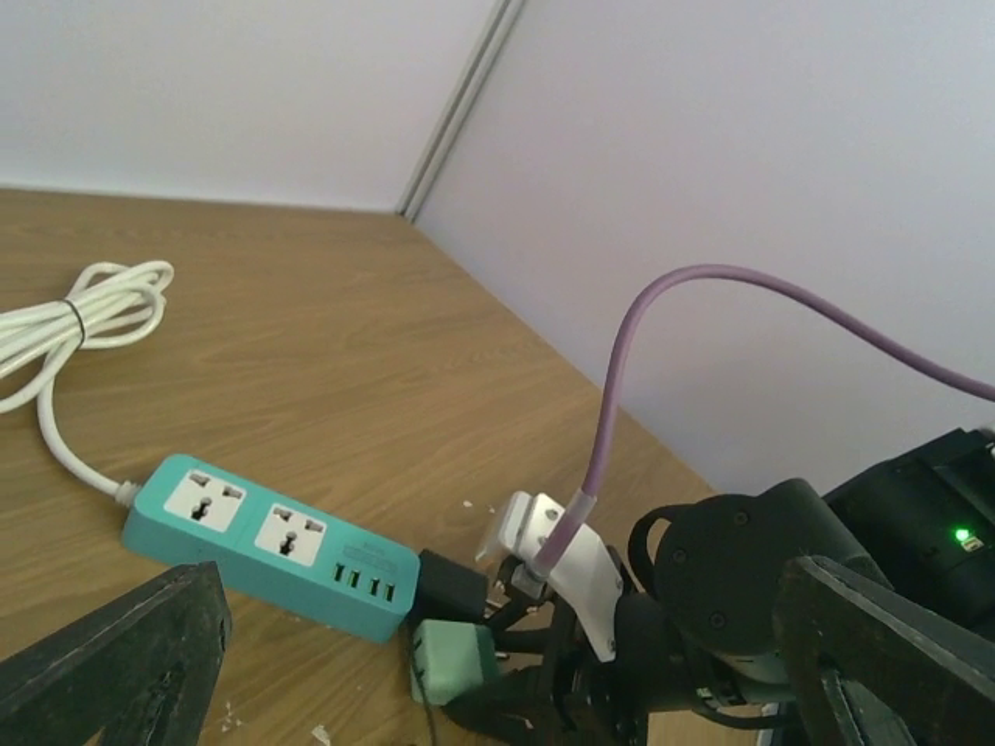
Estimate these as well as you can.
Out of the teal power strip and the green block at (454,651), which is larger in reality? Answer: The teal power strip
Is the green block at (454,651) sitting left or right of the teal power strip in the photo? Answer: Right
